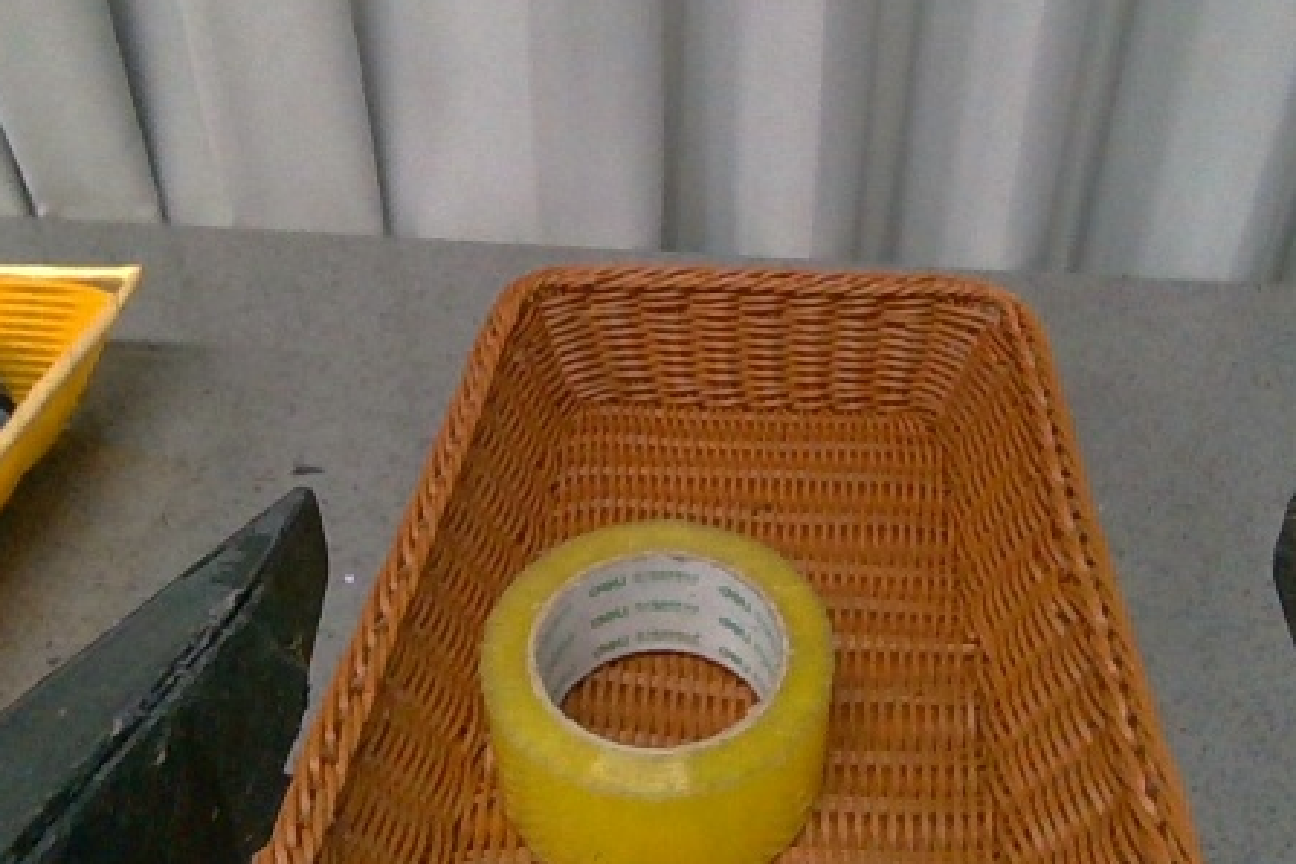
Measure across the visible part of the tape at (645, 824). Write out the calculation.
True size ≈ 10.1 cm
Edge pixels: (488, 710), (827, 710)
Apparent size = 827 - 488 = 339 px
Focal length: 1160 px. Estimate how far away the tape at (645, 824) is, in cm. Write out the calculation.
Distance from the camera = focal length · true size / apparent size = 1160 · 10.1 / 339 = 34.6 cm
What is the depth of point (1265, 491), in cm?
51.3
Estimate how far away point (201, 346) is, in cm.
61.0
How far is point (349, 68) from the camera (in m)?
0.658
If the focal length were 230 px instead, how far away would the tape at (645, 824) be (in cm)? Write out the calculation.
Distance from the camera = focal length · true size / apparent size = 230 · 10.1 / 339 = 6.9 cm
